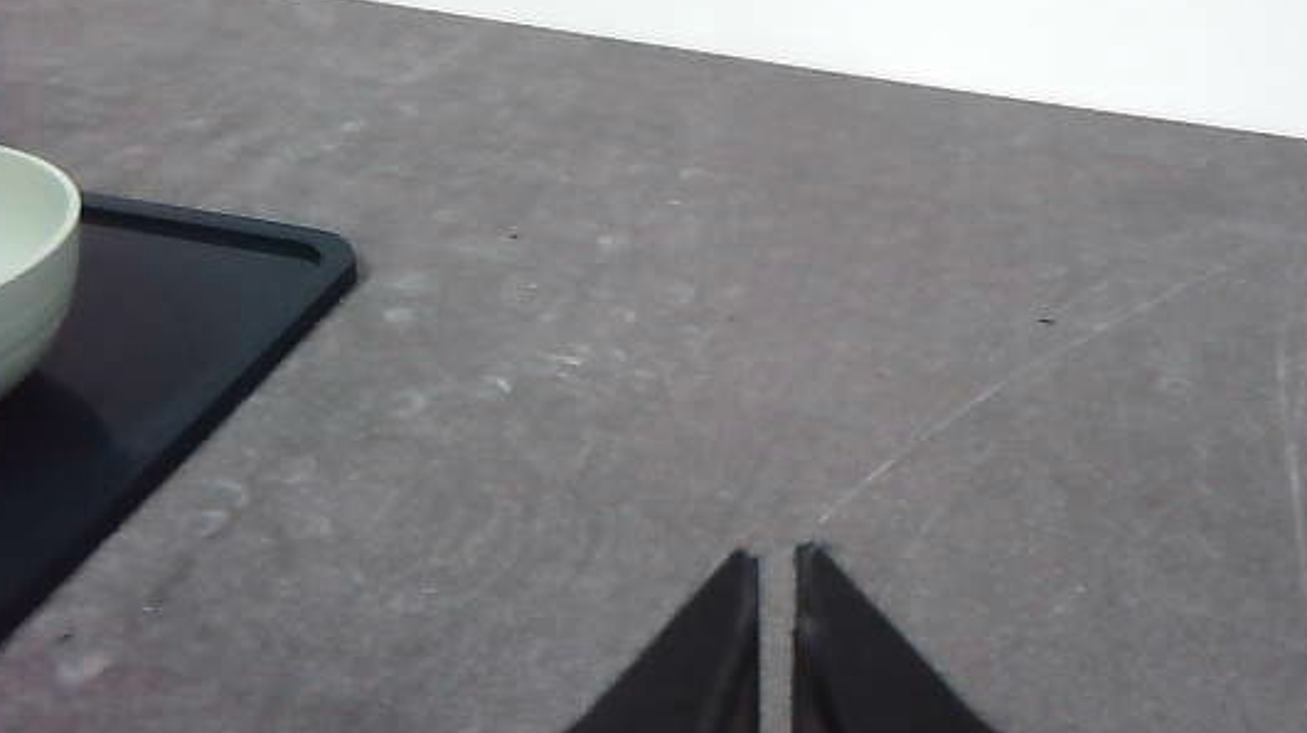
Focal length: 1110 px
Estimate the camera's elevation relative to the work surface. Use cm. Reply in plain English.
It's 22.1cm up.
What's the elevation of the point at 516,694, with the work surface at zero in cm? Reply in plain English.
It's 0.0cm up.
